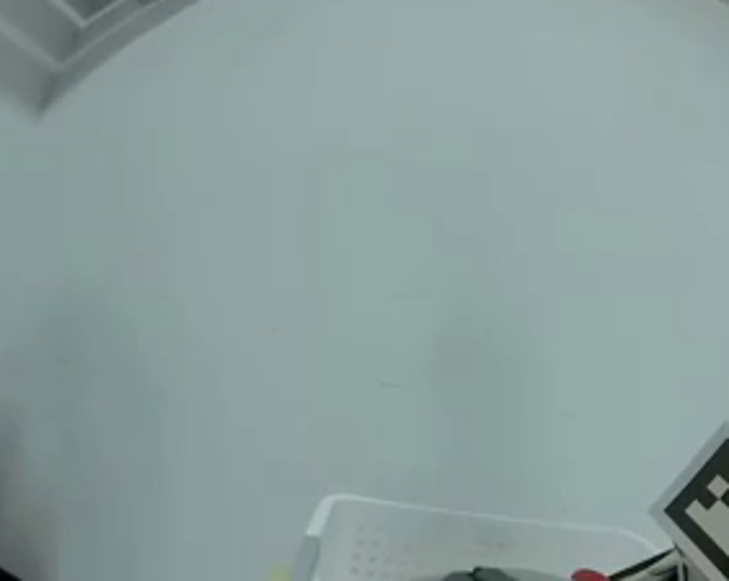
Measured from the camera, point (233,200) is 36.8 inches away.
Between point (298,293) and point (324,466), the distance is 15.3 inches.
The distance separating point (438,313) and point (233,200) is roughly 21.1 inches.
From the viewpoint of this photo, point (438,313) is 33.0 inches away.
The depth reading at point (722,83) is 32.3 inches.
